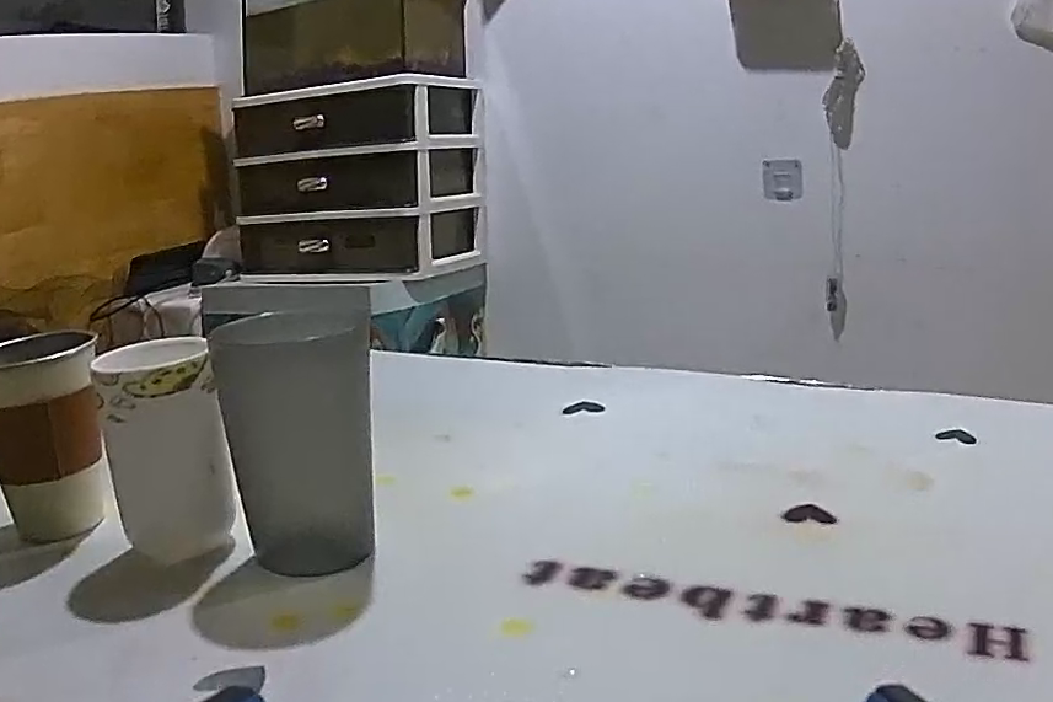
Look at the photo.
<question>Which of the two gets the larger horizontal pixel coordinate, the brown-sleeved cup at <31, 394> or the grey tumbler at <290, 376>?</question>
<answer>The grey tumbler</answer>
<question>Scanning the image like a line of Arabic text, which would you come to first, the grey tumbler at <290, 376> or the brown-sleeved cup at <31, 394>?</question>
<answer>The grey tumbler</answer>
